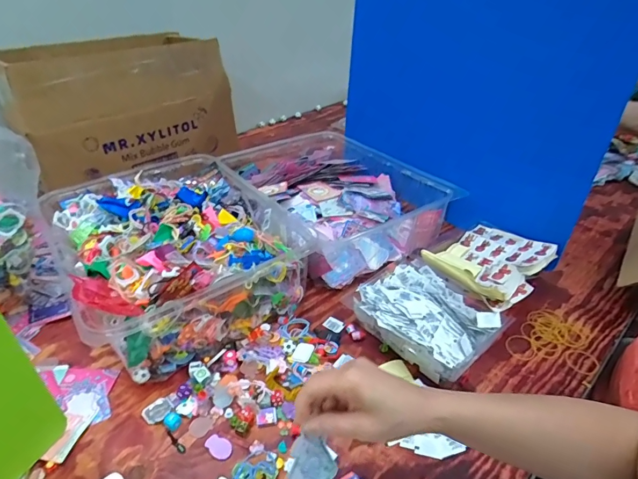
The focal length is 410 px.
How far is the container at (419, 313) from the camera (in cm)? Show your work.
Edge pixels: (372, 277), (479, 357)
Actual size ≈ 21.2 cm
Size in the image = √((479 - 372)² + (357 - 277)²) = 134 px
Distance = focal length × actual size / size in the image = 410 × 21.2 / 134 = 64.9 cm
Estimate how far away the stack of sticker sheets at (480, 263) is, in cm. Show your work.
Edge pixels: (422, 250), (507, 309)
Actual size ≈ 18.3 cm
Size in the image = √((507 - 422)² + (309 - 250)²) = 103 px
Distance = focal length × actual size / size in the image = 410 × 18.3 / 103 = 72.8 cm
